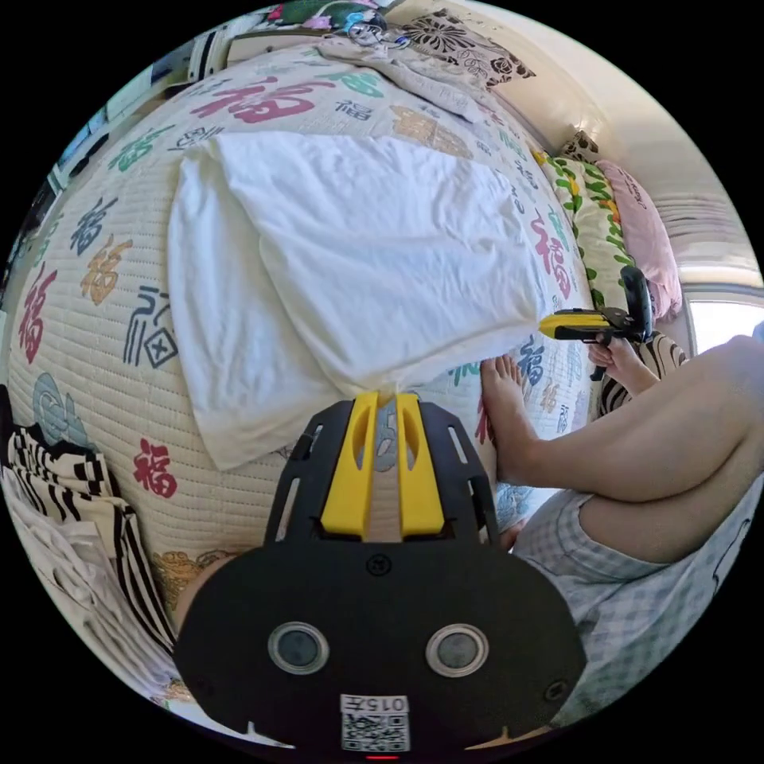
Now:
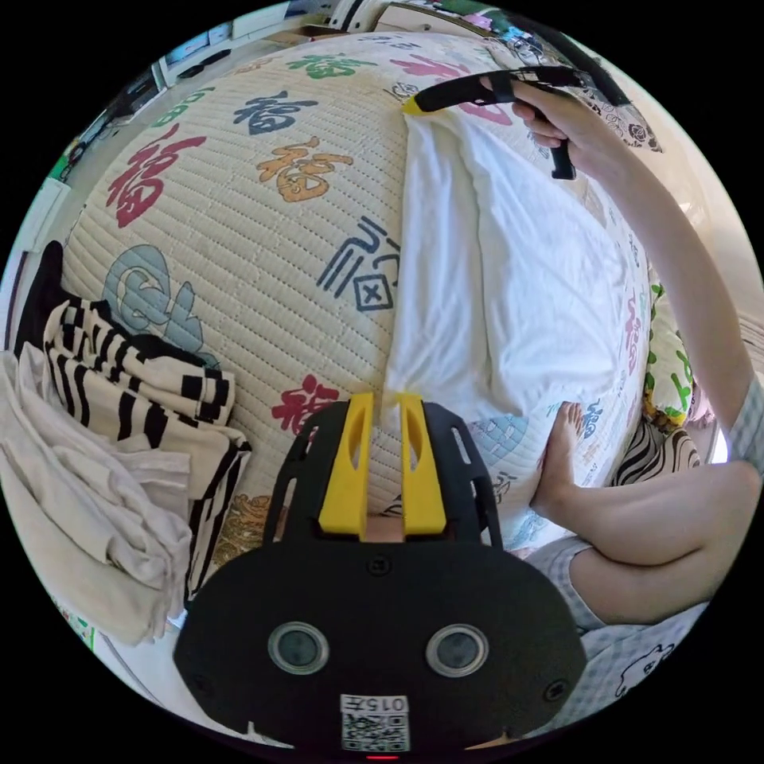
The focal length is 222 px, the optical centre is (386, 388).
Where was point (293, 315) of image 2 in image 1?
[118, 394]
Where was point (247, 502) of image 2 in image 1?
[161, 559]
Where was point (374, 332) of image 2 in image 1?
[171, 381]
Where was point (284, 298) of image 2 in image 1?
[110, 382]
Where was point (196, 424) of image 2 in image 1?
[90, 498]
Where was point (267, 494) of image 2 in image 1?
[170, 550]
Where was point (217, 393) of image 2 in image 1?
[95, 472]
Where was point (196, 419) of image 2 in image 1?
[89, 494]
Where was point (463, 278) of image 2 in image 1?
[240, 286]
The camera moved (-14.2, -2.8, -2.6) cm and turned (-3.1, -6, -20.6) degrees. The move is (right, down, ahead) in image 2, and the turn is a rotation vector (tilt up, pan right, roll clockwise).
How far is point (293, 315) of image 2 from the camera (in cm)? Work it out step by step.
Match in image 1: (118, 394)
Lens distortion: too large to triangulate
Depth by eye ≈ 15.6 cm
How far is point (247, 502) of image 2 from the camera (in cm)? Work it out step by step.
Match in image 1: (161, 559)
Lens distortion: too large to triangulate
Depth by eye ≈ 17.8 cm
